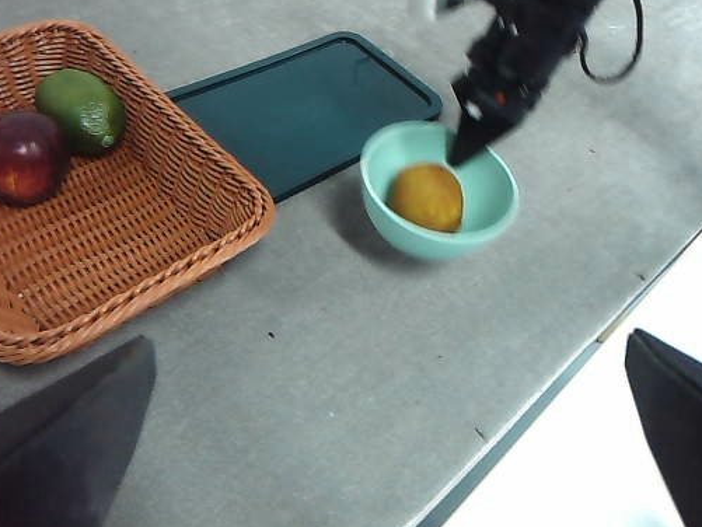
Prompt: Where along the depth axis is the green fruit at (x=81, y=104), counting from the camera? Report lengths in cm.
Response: 48.4 centimeters

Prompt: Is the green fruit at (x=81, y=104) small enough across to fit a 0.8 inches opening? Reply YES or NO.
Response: NO

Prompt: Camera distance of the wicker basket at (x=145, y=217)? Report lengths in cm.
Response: 48.8 centimeters

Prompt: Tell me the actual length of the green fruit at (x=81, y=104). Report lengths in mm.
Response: 72 millimeters

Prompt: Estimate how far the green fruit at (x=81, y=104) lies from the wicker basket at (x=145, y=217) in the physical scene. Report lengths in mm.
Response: 98 millimeters

